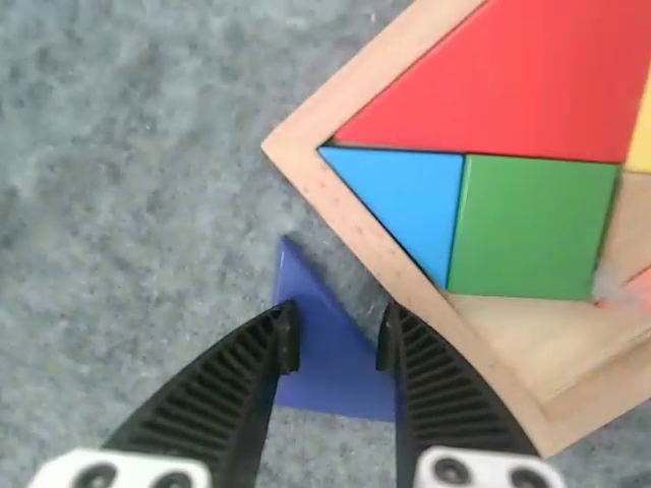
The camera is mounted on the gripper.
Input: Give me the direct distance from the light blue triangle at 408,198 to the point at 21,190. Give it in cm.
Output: roughly 10.2 cm
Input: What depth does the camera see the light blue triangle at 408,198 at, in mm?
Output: Around 115 mm.
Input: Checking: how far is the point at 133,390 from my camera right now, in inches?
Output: The camera is 5.5 in from the point at 133,390.
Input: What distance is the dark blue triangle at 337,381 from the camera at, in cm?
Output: Looks like 13.4 cm.
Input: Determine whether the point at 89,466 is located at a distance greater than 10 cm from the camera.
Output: No
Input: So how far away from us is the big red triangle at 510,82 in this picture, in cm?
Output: I'd estimate 10.8 cm.
